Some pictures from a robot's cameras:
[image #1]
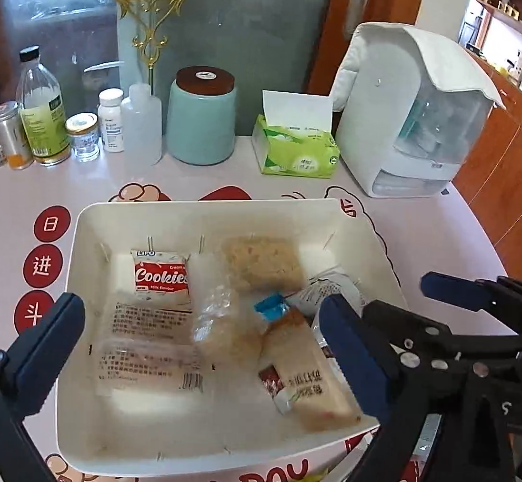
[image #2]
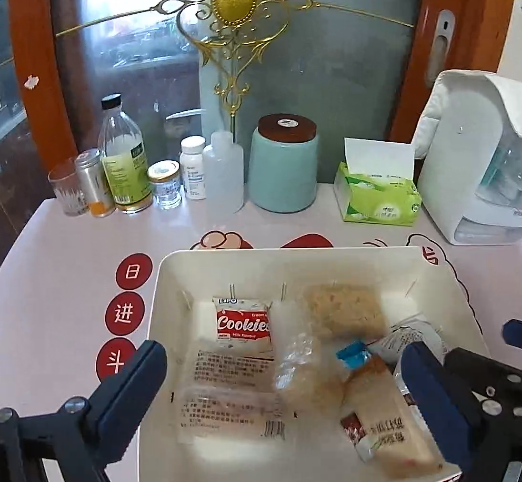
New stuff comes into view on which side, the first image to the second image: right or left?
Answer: left
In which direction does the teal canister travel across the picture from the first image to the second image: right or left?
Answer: right
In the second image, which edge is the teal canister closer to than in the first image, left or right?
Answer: right
